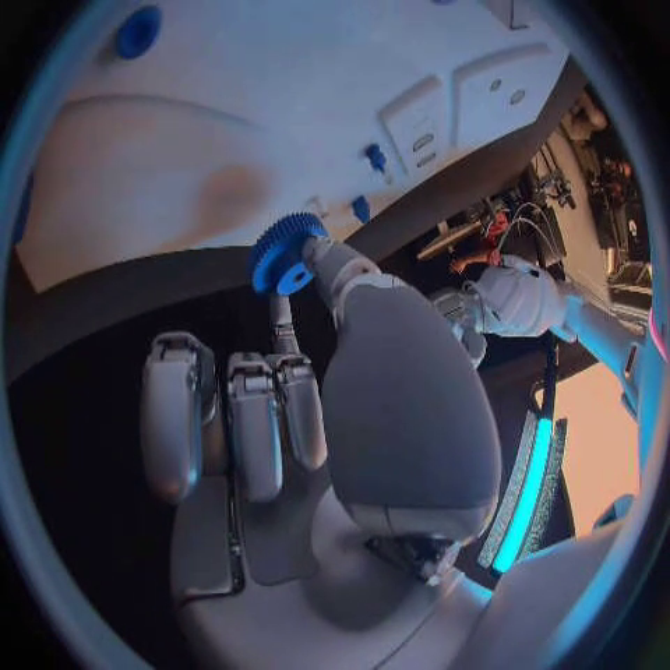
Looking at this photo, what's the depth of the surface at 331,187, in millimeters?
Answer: The depth is 170 mm.
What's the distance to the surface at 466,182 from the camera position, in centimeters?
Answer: Its depth is about 27.0 cm.
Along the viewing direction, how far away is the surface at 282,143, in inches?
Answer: I'd estimate 3.9 in.
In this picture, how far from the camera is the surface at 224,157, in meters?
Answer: Maybe 0.084 m.
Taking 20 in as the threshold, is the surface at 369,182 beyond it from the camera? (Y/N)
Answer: N
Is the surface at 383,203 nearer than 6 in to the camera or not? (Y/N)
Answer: N
